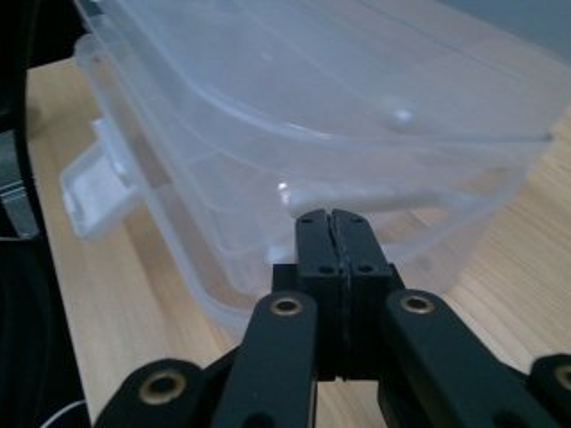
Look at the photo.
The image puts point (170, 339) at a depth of 26 cm.
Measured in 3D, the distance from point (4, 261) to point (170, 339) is 19 cm.
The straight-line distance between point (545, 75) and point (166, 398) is 51 cm.
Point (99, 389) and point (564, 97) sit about 50 cm from each other.
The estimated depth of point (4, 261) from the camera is 34 cm.
